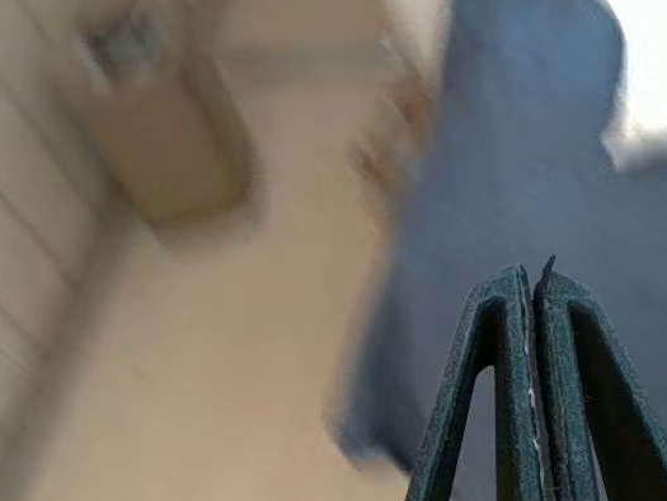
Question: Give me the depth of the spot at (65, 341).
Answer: 1448 millimetres

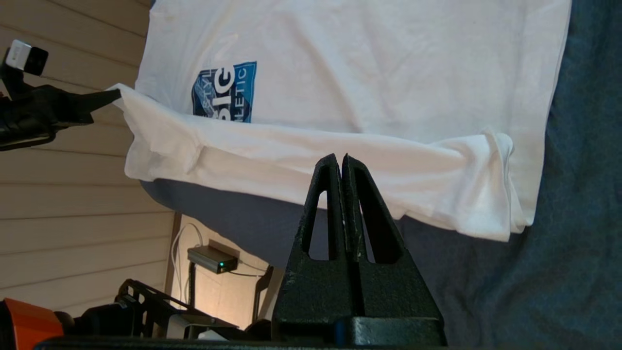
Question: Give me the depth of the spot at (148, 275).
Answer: 1598 millimetres

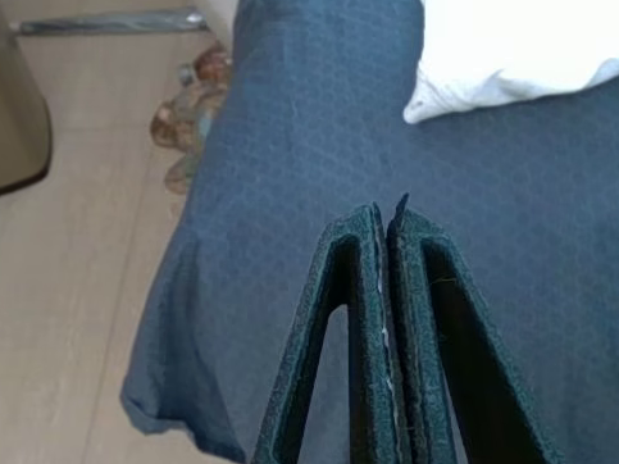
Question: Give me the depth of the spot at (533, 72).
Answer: 363 millimetres

